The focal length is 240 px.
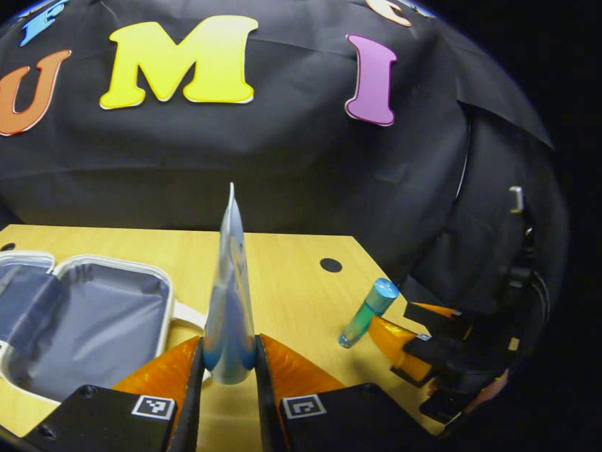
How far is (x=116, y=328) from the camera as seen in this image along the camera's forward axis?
0.216 m

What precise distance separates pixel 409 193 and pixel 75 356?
860 mm

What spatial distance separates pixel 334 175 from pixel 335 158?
0.049m

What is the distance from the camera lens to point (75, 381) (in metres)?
0.110

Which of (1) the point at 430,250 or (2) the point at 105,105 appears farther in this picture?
(1) the point at 430,250

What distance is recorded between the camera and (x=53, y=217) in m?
0.342

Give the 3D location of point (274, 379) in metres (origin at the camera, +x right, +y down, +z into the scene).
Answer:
(-0.006, 0.078, 0.083)

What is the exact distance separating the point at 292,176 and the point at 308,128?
134 mm

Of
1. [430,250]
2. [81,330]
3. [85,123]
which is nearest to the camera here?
[81,330]

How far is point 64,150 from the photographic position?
0.295 meters

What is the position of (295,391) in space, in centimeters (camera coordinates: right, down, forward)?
(0.4, 7.7, 7.4)

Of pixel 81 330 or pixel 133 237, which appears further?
pixel 133 237

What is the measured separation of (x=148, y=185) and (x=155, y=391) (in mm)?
495

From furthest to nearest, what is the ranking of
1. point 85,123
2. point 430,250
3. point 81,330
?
point 430,250, point 85,123, point 81,330

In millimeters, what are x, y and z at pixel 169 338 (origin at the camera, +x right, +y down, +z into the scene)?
(-173, 181, 247)

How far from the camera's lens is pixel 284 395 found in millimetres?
70

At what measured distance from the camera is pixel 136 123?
350mm

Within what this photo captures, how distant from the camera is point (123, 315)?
0.241 metres

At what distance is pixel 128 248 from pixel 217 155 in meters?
0.309

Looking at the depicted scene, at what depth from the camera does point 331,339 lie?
0.326 meters

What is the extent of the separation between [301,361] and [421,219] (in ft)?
2.404

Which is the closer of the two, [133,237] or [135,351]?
[135,351]

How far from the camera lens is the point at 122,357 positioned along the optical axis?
0.595ft
